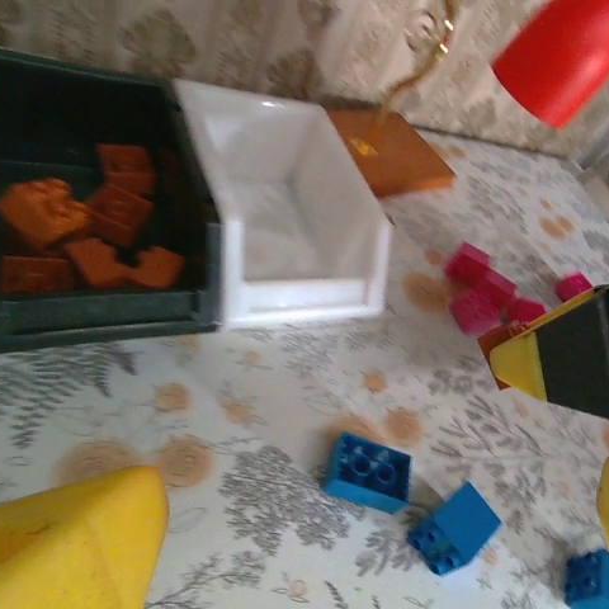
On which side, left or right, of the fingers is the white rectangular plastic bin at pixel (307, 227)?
left
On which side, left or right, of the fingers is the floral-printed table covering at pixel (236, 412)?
left
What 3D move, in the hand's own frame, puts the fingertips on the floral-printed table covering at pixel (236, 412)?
0.085 m to the left, 0.118 m down, 0.172 m forward
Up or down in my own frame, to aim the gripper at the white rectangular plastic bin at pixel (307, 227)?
down
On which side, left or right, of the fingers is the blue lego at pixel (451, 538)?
right
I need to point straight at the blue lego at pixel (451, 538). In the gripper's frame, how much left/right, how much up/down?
0.042 m to the right, 0.165 m down
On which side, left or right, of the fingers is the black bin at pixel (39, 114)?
left
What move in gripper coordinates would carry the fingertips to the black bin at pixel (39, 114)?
0.219 m to the left, 0.044 m up, 0.270 m forward
